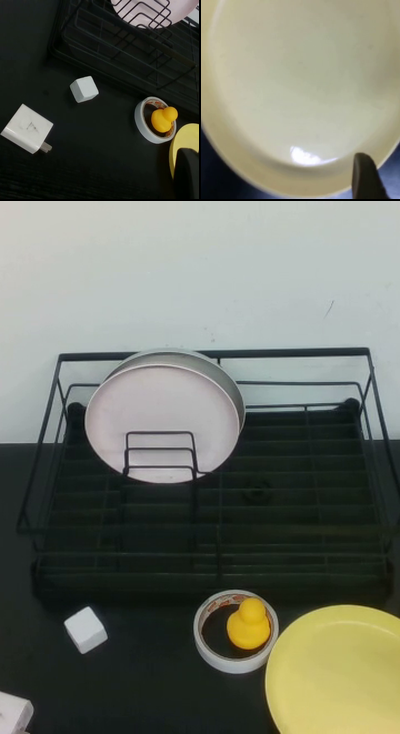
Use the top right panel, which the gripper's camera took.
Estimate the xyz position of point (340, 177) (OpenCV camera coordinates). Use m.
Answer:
(0.029, 0.057, 0.184)

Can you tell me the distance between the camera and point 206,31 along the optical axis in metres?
0.232

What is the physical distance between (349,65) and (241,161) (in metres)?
0.126

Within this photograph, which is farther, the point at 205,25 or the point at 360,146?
the point at 205,25

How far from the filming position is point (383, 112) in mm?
167

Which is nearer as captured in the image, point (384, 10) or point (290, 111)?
point (384, 10)

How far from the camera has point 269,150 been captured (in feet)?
0.725

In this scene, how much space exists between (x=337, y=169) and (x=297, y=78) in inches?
3.00

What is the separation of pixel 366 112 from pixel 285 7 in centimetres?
10.0

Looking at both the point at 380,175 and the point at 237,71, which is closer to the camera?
the point at 380,175

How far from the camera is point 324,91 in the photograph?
188 mm

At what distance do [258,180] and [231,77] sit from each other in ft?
0.310

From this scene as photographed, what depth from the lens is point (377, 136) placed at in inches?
6.71

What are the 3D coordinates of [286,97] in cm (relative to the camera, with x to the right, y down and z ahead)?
(-1.2, -0.2, 20.5)

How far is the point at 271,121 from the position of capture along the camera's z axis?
0.216 meters

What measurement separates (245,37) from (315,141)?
10.6 centimetres

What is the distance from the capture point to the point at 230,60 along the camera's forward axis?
0.228 meters

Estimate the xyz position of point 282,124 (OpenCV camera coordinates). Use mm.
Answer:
(-15, 21, 210)

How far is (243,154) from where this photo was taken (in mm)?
228

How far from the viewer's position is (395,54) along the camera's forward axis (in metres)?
0.159

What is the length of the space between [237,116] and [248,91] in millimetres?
28
